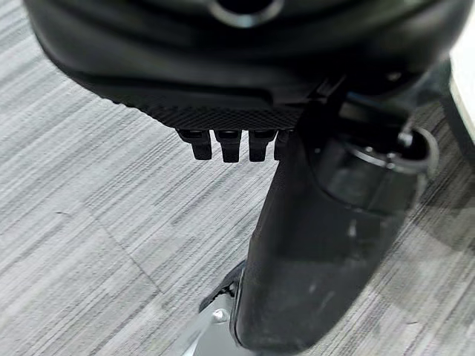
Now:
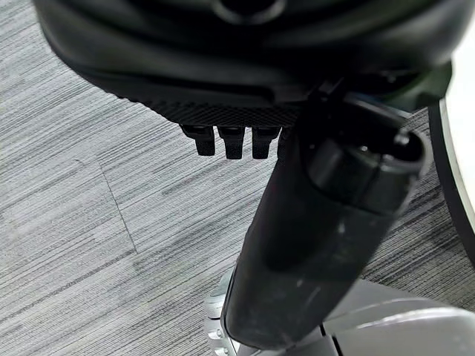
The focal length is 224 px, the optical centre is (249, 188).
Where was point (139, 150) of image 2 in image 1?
[132, 184]
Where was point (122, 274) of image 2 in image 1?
[153, 320]
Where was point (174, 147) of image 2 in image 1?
[170, 172]
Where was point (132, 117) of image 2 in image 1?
[112, 151]
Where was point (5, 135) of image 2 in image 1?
out of view
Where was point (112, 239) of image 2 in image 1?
[129, 287]
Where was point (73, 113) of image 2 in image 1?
[38, 161]
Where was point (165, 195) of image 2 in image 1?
[175, 224]
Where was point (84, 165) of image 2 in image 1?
[71, 215]
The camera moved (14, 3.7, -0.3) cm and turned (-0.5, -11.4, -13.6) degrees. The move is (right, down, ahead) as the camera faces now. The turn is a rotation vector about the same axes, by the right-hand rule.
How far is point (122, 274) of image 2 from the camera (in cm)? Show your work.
Match in image 1: (153, 320)
Lens distortion: small
With the camera's turn undone = (153, 320) rotated by (0.5, 11.4, 13.6) degrees = (177, 289)
Disparity in x = 177 - 122 = 55 px
Pixels from centre = 177 - 249 = -72 px
Depth = (focal length * move right - pixels from centre * move ahead) / disparity = (224 * 14 - (-72) * (-0.3)) / 55 = (3136 - 21.6) / 55 = 3114.4 / 55 = 56.6 cm
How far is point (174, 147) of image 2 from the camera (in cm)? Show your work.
Match in image 1: (170, 172)
Lens distortion: small
With the camera's turn undone = (170, 172) rotated by (0.5, 11.4, 13.6) degrees = (223, 159)
Disparity in x = 223 - 174 = 49 px
Pixels from centre = 223 - 249 = -26 px
Depth = (focal length * move right - pixels from centre * move ahead) / disparity = (224 * 14 - (-26) * (-0.3)) / 49 = (3136 - 7.8) / 49 = 3128.2 / 49 = 63.8 cm
